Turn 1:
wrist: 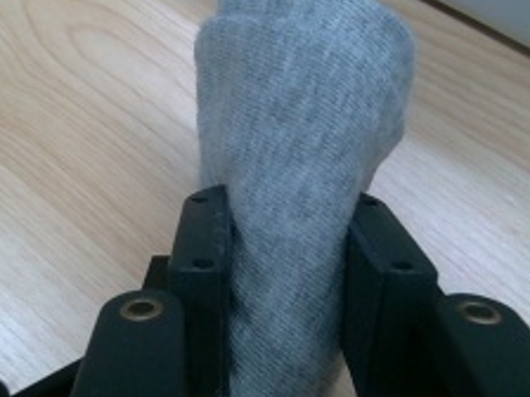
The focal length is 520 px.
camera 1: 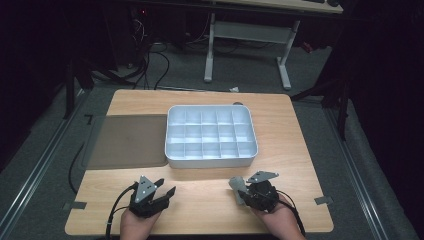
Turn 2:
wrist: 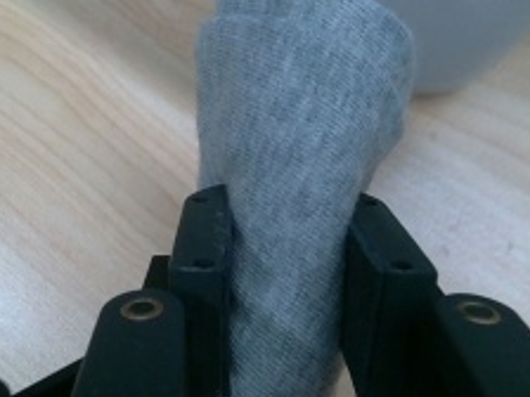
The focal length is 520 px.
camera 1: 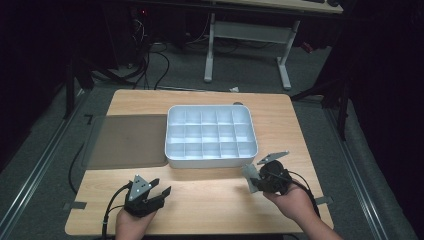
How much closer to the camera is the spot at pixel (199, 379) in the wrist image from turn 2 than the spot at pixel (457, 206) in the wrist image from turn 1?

2.7 inches

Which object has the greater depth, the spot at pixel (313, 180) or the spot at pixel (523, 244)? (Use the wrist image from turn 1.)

The spot at pixel (523, 244)

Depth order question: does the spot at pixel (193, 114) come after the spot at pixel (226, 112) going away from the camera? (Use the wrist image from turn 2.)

Yep

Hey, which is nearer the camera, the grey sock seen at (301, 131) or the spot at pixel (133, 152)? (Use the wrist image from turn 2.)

The grey sock seen at (301, 131)

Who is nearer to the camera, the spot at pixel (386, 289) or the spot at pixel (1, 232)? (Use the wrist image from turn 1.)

The spot at pixel (386, 289)

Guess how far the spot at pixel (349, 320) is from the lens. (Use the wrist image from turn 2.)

3.4 inches

